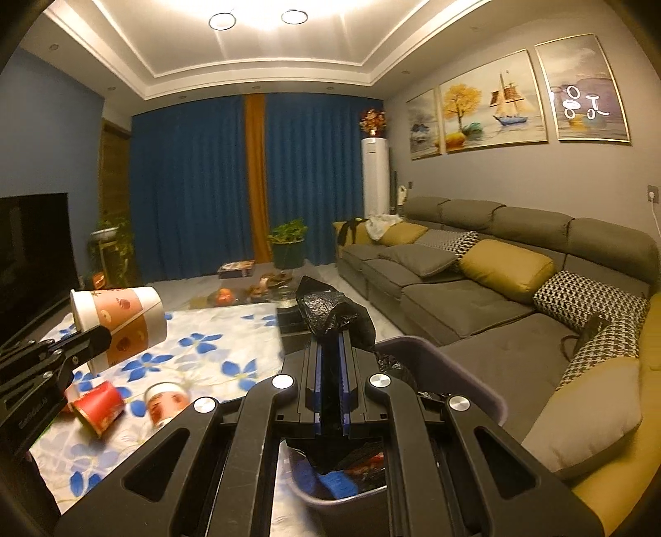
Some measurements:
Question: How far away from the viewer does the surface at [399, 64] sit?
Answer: 2.04 m

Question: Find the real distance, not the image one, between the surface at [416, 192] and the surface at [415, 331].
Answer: 2.04 m

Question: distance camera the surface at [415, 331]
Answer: 1.41 m

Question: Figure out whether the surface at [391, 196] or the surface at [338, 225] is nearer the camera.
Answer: the surface at [338, 225]

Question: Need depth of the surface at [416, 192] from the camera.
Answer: 2.89 m

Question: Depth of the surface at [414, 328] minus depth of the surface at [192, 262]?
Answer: -1.68 m

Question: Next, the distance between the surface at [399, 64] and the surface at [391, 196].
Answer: 1.77 m

